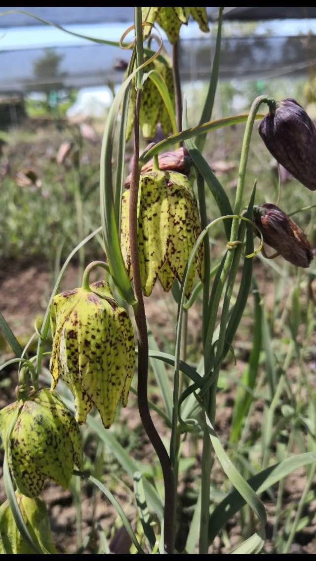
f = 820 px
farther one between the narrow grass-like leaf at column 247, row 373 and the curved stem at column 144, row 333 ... narrow grass-like leaf
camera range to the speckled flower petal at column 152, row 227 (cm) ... 22.8
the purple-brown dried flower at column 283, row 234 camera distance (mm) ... 235
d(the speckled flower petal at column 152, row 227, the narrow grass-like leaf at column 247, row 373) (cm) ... 16.4
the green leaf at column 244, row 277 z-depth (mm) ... 247
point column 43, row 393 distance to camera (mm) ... 245
